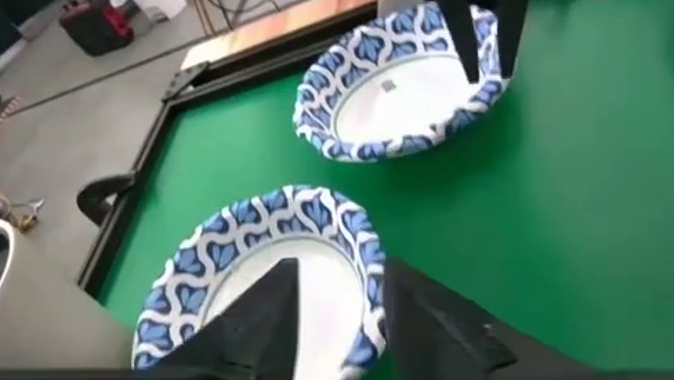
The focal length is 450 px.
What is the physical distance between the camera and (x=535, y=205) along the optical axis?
293mm

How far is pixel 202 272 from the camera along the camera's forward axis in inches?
13.13

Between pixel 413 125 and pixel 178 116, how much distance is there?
0.320 m

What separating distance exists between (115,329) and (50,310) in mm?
70

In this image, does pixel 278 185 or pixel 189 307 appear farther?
pixel 278 185

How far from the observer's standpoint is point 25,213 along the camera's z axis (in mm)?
2412

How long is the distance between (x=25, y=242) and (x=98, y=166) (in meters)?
2.506

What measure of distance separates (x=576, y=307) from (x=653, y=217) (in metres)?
0.069

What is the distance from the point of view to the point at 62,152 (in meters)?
2.780

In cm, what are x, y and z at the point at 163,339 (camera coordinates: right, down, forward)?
(-11.9, 10.2, 29.6)

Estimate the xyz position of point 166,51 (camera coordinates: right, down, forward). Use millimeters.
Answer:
(-1235, -998, 3156)

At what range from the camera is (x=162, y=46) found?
3.254 meters

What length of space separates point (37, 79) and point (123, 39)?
122.0 cm

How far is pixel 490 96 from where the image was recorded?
311 mm

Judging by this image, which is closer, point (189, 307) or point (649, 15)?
point (189, 307)

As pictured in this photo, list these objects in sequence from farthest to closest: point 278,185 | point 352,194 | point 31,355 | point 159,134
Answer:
point 159,134
point 278,185
point 352,194
point 31,355

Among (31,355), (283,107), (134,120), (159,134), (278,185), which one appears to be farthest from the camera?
(134,120)

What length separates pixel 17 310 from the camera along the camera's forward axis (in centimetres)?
22.5

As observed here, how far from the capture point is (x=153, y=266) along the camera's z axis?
39.6 cm

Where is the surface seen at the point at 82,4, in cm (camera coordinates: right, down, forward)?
(-203.3, -147.8, 342.0)

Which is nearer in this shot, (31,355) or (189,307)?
(31,355)

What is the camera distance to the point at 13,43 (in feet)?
15.233
